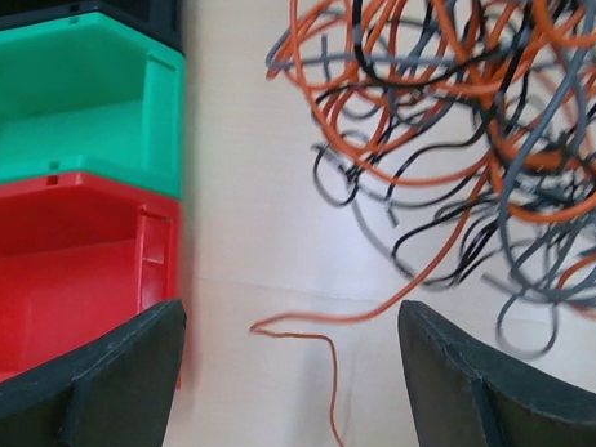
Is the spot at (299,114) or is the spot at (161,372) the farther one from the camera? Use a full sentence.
Of the spot at (299,114) and the spot at (161,372), the more remote from the camera is the spot at (299,114).
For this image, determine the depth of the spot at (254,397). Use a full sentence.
From the lens, the spot at (254,397) is about 29.7 centimetres away.
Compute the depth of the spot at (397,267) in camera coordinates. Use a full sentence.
In camera coordinates, the spot at (397,267) has a depth of 31.6 centimetres.
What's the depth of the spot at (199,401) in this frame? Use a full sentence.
The camera is separated from the spot at (199,401) by 30.2 centimetres.
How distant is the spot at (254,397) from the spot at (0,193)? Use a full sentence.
The 3D distance between the spot at (0,193) and the spot at (254,397) comes to 18.9 centimetres.
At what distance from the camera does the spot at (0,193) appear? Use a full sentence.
The camera is separated from the spot at (0,193) by 29.3 centimetres.
